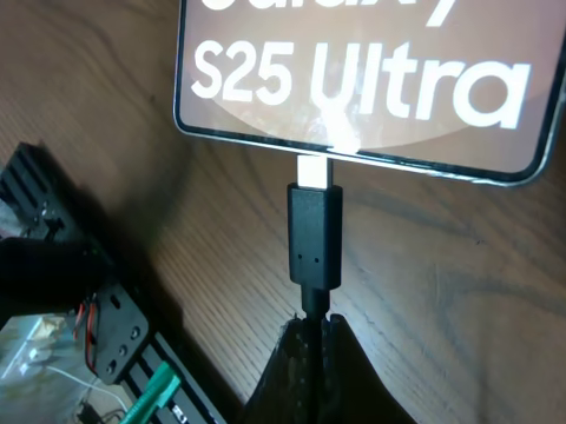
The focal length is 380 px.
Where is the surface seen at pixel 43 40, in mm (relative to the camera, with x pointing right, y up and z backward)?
(-302, 217, -496)

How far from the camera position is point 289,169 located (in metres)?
0.298

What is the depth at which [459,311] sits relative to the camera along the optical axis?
227 mm

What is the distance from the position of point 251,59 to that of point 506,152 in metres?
0.060

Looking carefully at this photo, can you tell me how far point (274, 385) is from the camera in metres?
0.067

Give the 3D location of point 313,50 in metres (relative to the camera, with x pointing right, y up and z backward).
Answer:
(0.007, 0.036, -0.083)

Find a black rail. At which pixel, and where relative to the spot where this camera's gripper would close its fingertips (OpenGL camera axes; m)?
(109, 330), offset (-0.147, -0.063, -0.226)

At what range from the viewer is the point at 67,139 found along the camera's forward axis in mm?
437

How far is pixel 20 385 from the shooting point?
1.226 meters

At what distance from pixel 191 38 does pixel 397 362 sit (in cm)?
22.1

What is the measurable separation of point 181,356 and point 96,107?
0.933ft

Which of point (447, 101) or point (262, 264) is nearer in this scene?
point (447, 101)

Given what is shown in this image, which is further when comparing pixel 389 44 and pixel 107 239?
pixel 107 239

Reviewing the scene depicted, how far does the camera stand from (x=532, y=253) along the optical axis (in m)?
0.213

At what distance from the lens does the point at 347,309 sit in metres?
0.260

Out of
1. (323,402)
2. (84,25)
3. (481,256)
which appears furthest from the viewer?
(84,25)

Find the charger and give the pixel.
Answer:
(315, 240)

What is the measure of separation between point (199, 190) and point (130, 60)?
0.181 meters

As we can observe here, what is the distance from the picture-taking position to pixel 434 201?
244 mm
